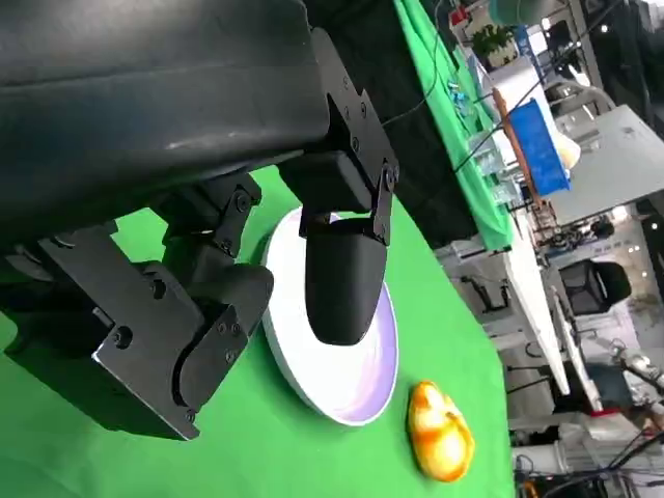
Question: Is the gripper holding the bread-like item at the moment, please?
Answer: No, the bread-like item is lying on the green surface.

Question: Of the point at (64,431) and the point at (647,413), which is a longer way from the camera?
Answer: The point at (647,413).

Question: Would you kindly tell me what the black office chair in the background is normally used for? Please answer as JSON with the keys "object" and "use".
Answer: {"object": "office chair", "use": "sitting on"}

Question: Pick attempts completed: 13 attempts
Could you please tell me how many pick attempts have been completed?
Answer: 13 attempts

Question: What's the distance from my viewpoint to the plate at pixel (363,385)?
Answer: Approx. 38.1 cm.

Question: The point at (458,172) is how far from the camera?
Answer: Approx. 93.8 cm.

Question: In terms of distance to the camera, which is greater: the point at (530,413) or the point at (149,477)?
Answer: The point at (530,413).

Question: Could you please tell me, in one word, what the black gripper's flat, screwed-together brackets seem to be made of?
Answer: Metal

